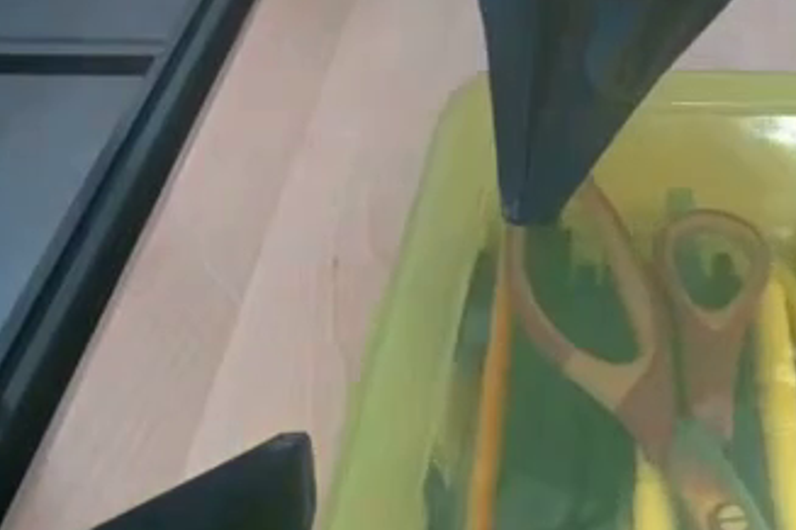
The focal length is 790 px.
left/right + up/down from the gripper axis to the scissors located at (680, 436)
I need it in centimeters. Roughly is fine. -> The gripper should go 3 cm right and 4 cm down.
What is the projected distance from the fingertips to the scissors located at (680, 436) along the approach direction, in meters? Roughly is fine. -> 0.10 m more.
